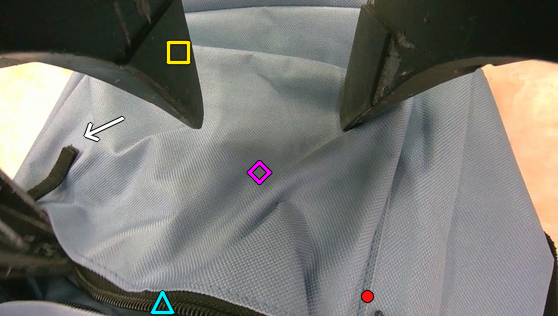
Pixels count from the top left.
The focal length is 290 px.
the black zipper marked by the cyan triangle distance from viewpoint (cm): 12.2
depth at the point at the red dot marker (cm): 10.9
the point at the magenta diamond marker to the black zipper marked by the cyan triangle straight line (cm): 7.1
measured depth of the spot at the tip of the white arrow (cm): 18.3
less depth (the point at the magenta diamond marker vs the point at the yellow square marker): point at the yellow square marker
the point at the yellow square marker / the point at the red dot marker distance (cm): 11.8
